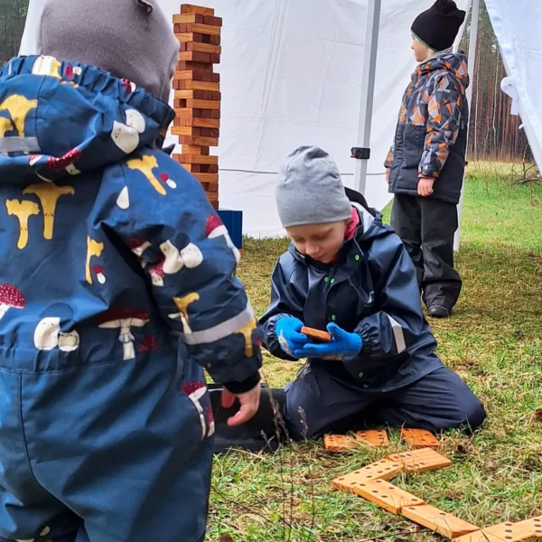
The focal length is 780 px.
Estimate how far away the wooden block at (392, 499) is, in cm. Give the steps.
Edges: (351, 488), (424, 503)
True span ~ 18.6 cm
Span in the image = sqrt((424 - 351)**2 + (503 - 488)**2) = 75 px
Depth = focal length * true span / span in the image = 780 * 18.6 / 75 = 193.4 cm
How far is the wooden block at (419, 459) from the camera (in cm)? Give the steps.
Edges: (387, 456), (450, 463)
True span ~ 17.8 cm
Span in the image = sqrt((450 - 387)**2 + (463 - 456)**2) = 63 px
Depth = focal length * true span / span in the image = 780 * 17.8 / 63 = 220.4 cm
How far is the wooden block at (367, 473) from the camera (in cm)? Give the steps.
Edges: (335, 488), (398, 462)
True span ~ 18.1 cm
Span in the image = sqrt((398 - 335)**2 + (488 - 462)**2) = 68 px
Depth = focal length * true span / span in the image = 780 * 18.1 / 68 = 207.6 cm
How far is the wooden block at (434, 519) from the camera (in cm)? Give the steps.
Edges: (400, 511), (478, 528)
True span ~ 18.5 cm
Span in the image = sqrt((478 - 400)**2 + (528 - 511)**2) = 80 px
Depth = focal length * true span / span in the image = 780 * 18.5 / 80 = 180.4 cm
